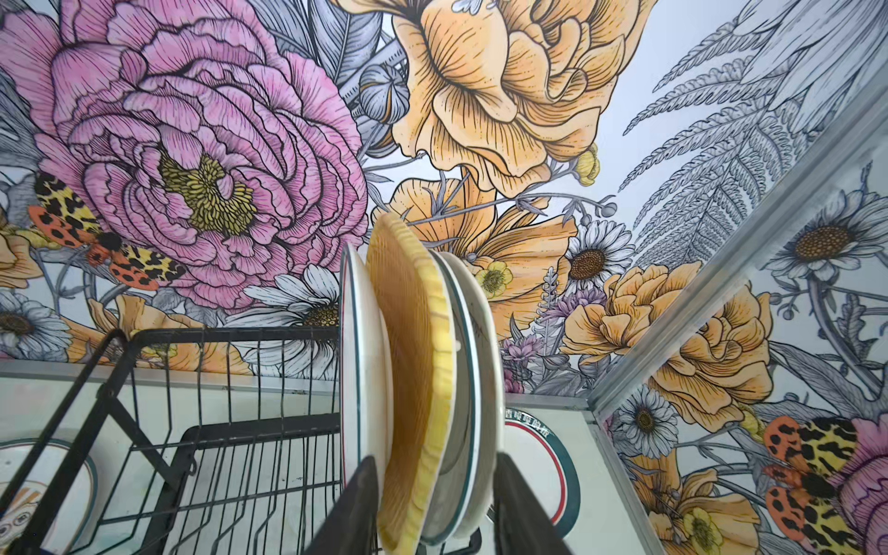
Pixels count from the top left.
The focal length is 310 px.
1. How much reach is still needed along the approach axis to get level with the white teal-rimmed plate at <451, 496>?
Along where the gripper points, the separation between its tips and the white teal-rimmed plate at <451, 496> is 44mm.
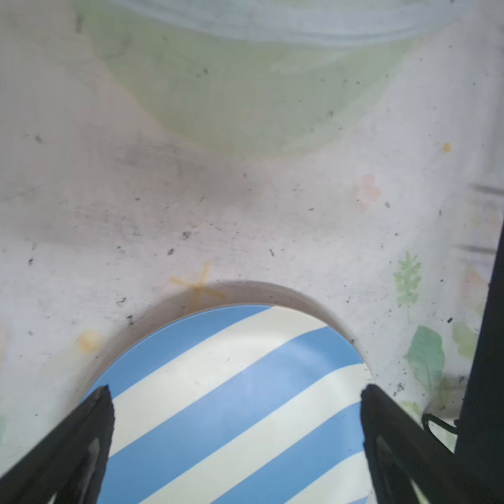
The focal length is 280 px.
2. How much reach is still needed along the approach axis to get level with the striped plate at <236, 391>?
Along where the gripper points, the separation between its tips and the striped plate at <236, 391> is 56mm.
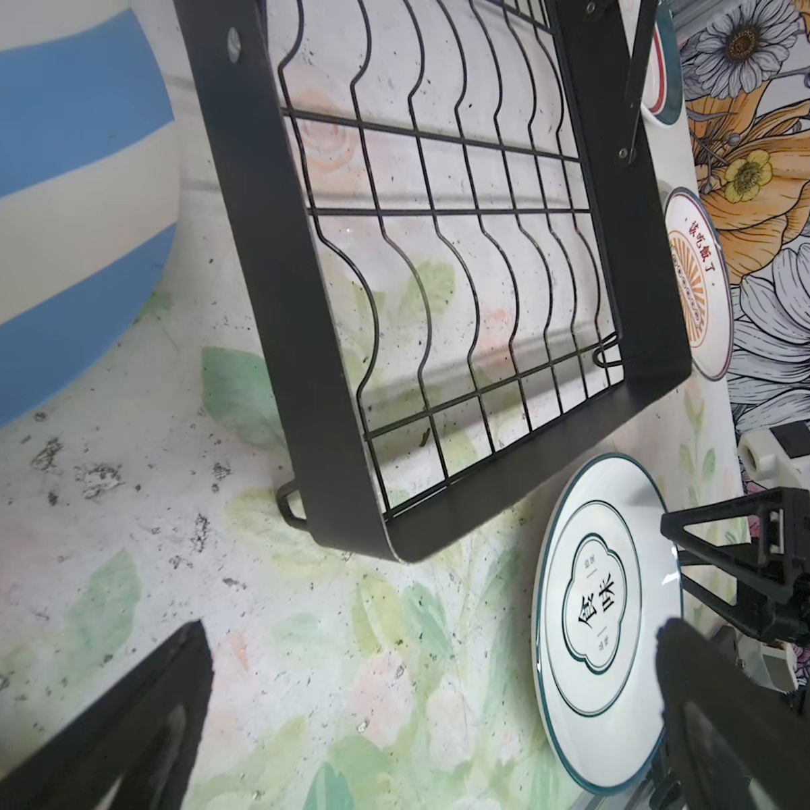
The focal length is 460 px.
3. How much reach is still needed along the approach axis to get level with the dish rack at <433, 156>?
Along where the gripper points, the separation between its tips and the dish rack at <433, 156> is 227mm.
